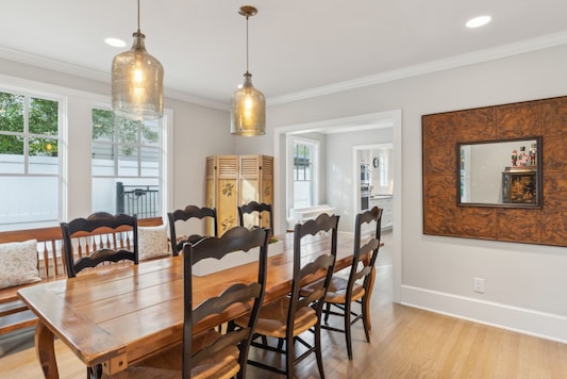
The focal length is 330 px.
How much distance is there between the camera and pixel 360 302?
369cm

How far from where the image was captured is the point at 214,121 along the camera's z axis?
16.4ft

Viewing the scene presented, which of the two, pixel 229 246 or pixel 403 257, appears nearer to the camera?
pixel 229 246

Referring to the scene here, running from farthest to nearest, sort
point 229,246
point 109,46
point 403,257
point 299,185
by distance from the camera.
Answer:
point 299,185
point 403,257
point 109,46
point 229,246

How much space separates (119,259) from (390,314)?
8.73 feet

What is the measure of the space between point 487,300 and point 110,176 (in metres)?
4.23

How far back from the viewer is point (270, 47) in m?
3.00

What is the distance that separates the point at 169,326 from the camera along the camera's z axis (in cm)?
131

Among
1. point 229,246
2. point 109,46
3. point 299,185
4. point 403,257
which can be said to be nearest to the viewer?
point 229,246

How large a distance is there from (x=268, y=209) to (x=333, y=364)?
151cm

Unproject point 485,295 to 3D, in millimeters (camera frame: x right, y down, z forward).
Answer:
(1937, 1019, 3311)

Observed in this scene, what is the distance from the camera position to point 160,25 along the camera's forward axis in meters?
2.52

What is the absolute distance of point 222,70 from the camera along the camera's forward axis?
3609mm

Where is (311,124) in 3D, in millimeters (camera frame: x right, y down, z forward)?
(360, -874, 4442)

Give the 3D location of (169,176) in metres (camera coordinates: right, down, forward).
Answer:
(-1.53, -0.18, 4.35)

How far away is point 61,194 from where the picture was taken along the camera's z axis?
11.1 feet

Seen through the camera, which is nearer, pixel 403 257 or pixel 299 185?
pixel 403 257

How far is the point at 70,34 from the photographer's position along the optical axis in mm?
2639

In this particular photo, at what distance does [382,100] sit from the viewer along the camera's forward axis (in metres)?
3.87

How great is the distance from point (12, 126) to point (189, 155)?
6.70 ft

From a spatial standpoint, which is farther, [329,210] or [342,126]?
[329,210]

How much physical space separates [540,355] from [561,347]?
29 centimetres

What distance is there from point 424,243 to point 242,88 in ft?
8.43
